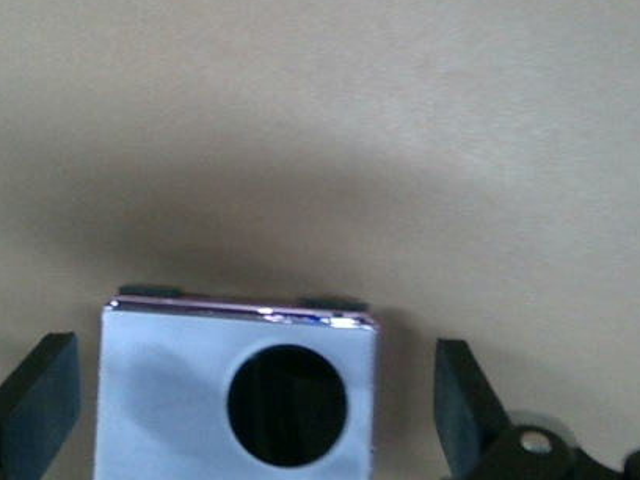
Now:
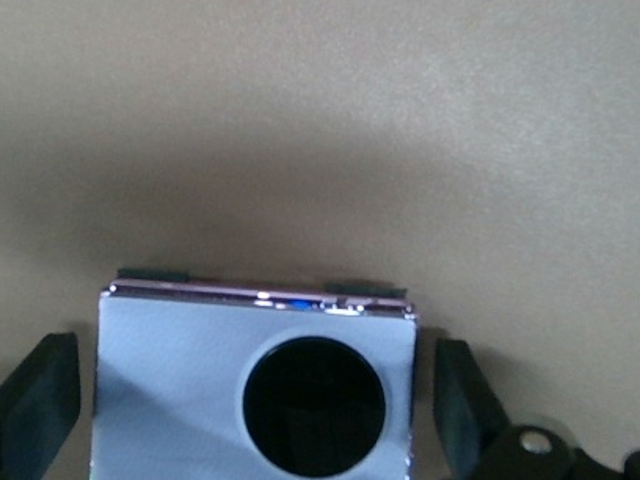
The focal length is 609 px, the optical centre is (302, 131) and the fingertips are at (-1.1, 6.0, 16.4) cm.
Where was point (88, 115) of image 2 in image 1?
[90, 129]
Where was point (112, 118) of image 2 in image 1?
[111, 132]
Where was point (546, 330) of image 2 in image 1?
[527, 332]
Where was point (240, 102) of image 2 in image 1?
[230, 117]
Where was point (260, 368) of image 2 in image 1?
[241, 372]
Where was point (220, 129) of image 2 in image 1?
[212, 142]
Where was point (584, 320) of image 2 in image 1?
[563, 323]
